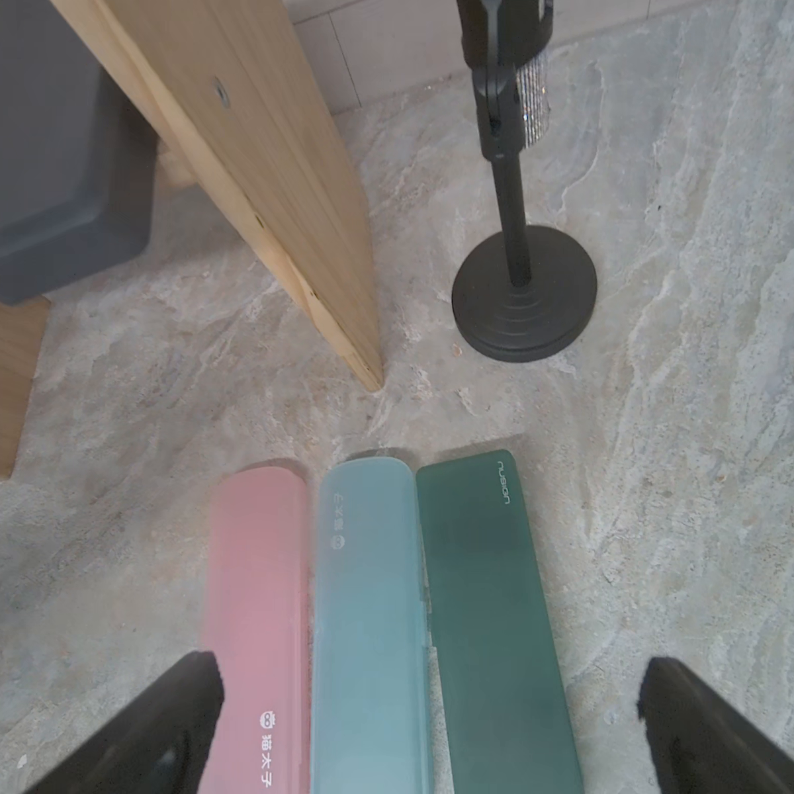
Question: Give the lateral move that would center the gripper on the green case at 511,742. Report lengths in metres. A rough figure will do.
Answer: 0.05m right.

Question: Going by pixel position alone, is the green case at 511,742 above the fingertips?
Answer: No.

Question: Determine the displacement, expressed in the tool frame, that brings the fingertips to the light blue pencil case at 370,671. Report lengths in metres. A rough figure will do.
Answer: The gripper should go 0.04m left, 0.18m down and 0.13m forward.

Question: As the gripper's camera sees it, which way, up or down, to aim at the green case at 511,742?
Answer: Move the hand down.

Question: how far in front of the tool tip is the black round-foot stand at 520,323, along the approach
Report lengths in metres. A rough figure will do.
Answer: The black round-foot stand is 0.27m ahead.

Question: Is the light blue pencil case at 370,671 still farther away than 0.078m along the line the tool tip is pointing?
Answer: yes

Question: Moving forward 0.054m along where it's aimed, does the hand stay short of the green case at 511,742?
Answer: yes

